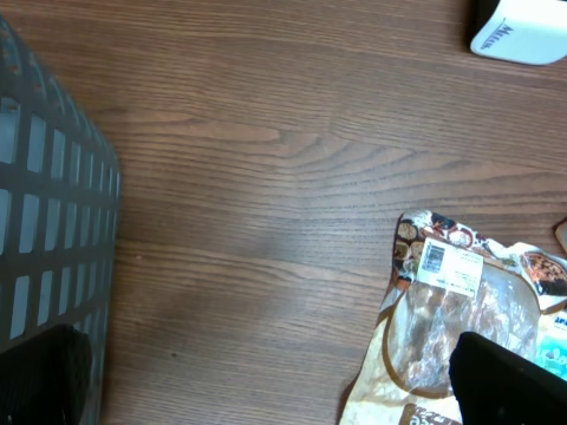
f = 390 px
**Question:** Is it the white scanner at pixel 538,27 or the point at 17,267 that's closer to the camera?
**Answer:** point at 17,267

**Question:** The brown pouch at pixel 455,319 from the white scanner at pixel 538,27, distance, in cm? Number only.
**Answer:** 25.9

**Question:** The point at 23,121 is it farther from camera than the point at 298,262?
**Answer:** No.

**Question:** Please tell me the depth of the point at 32,98 as seen from the camera. [cm] Number only.
**Answer:** 15.7

**Question:** Along the optical axis, what's the offset from the point at 12,279 to the brown pouch at pixel 455,319, in cm? Number only.
**Answer:** 17.9

**Question:** How long would a straight line from the point at 12,279 to the point at 523,406 be, in cm? Number only.
**Answer:** 17.3

**Question:** Is the point at 119,30 nearer to the point the photo was taken from than the point at 523,406?
**Answer:** No.

